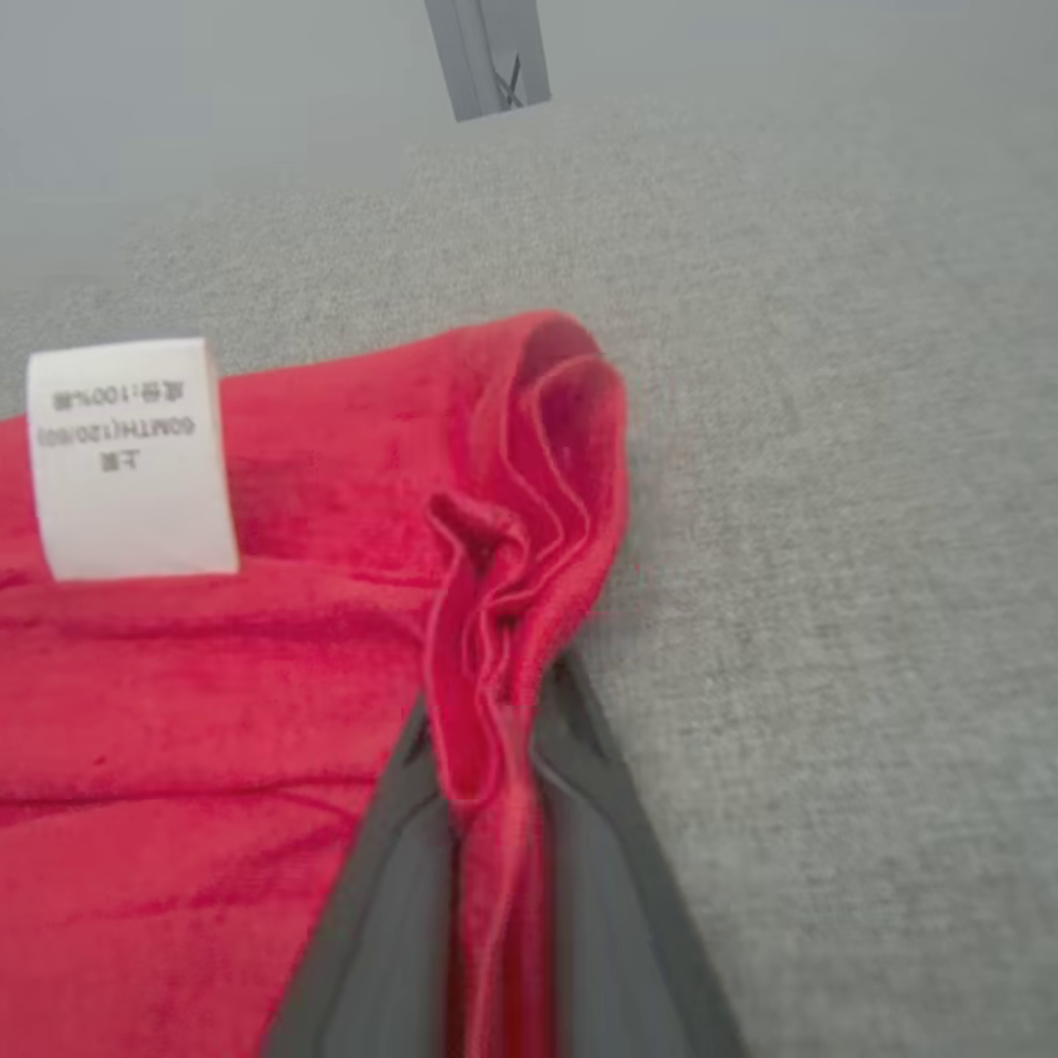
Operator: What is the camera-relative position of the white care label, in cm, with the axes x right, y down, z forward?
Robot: (-5.0, -1.7, 10.0)
